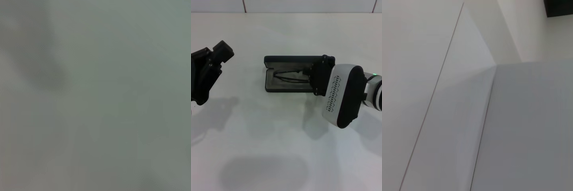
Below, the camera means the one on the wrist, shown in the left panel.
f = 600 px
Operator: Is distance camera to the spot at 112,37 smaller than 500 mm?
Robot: Yes
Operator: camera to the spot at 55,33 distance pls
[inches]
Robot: 11.5 in
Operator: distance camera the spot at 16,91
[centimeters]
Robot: 25.3 cm
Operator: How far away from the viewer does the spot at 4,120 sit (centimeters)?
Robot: 23.9 cm
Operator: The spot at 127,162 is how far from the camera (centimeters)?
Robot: 26.7 cm
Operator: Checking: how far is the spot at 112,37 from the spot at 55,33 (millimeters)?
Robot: 41 mm
